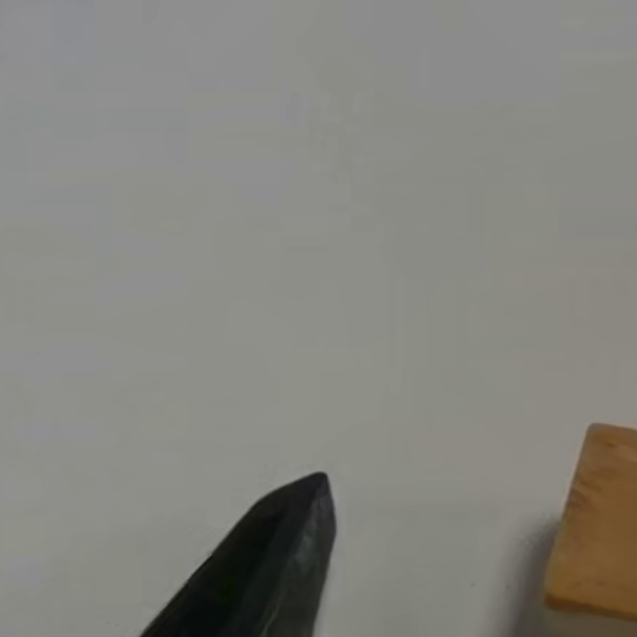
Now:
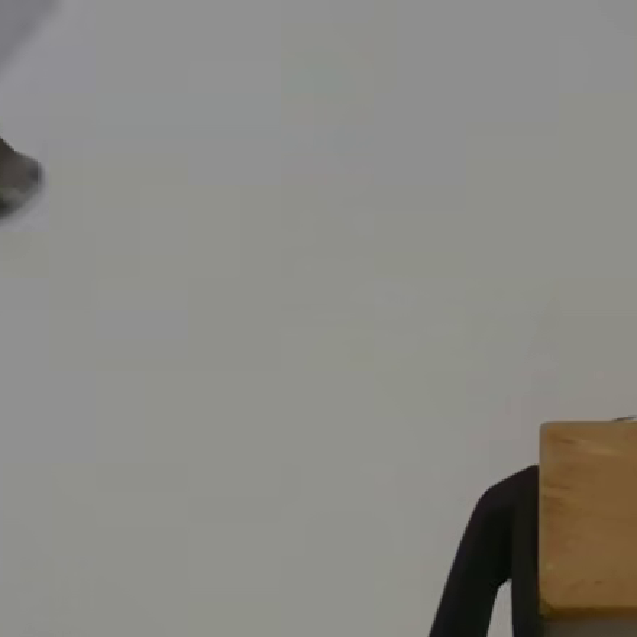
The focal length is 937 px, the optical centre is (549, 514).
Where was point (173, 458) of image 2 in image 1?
out of view
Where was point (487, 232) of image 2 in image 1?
out of view
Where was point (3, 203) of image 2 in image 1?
out of view
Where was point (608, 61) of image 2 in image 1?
out of view
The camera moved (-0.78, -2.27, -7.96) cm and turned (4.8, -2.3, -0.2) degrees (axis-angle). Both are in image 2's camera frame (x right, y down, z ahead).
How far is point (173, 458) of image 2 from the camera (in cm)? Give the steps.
Same point in image 1: out of view, so can't triangulate
Estimated depth ≈ 25.8 cm
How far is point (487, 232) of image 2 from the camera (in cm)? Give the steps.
Same point in image 1: out of view, so can't triangulate
Estimated depth ≈ 29.4 cm
